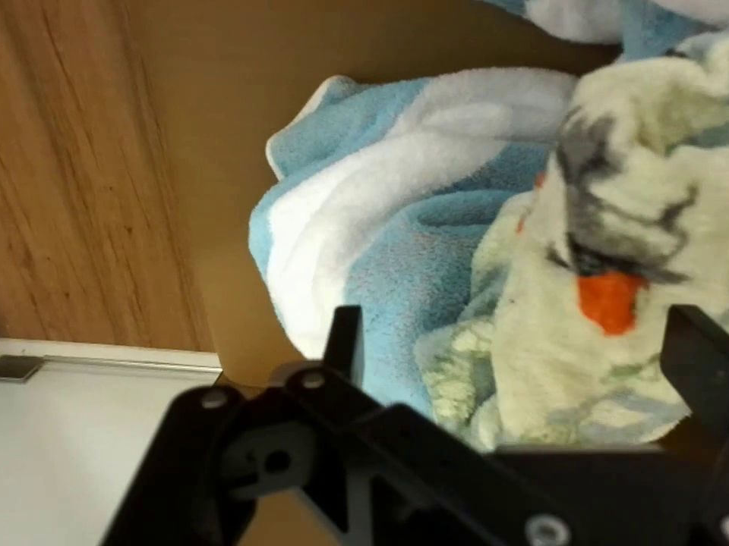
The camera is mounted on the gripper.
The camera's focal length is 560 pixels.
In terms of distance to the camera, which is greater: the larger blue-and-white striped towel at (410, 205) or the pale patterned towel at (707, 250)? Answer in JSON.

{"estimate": "larger blue-and-white striped towel"}

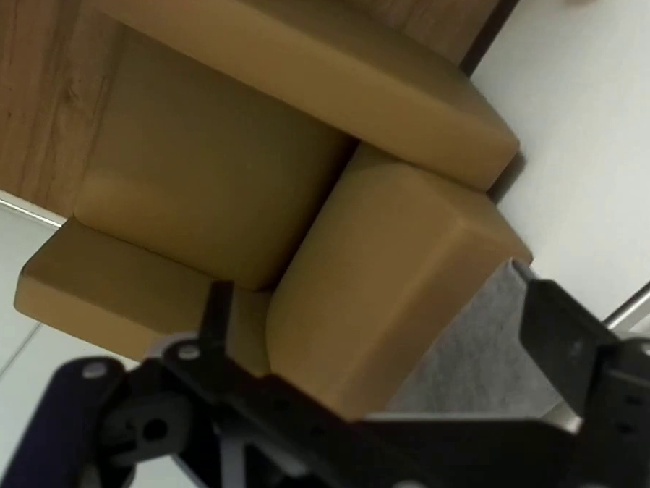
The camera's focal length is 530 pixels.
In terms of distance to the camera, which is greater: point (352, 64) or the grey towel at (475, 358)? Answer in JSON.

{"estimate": "point (352, 64)"}

